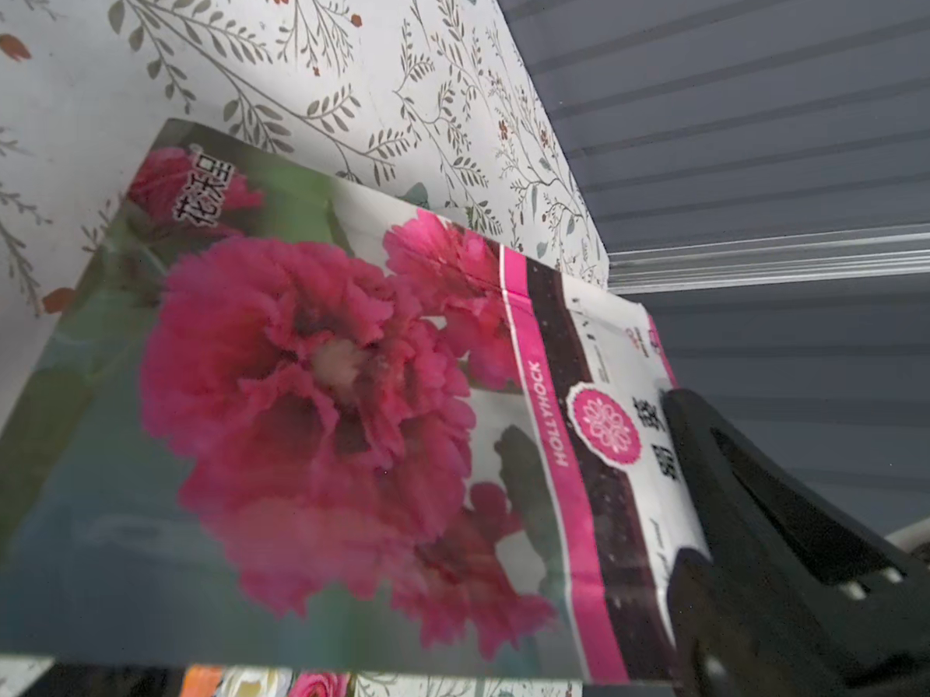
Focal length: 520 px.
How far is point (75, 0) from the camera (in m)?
0.147
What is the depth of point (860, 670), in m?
0.115
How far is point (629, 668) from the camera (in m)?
0.103
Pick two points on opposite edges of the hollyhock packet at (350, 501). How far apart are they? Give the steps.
Physical size ≈ 11.1 cm
Endpoints: (290, 667), (453, 224)
Size in pixels = √((453 − 290)² + (667 − 224)²) = 472 px
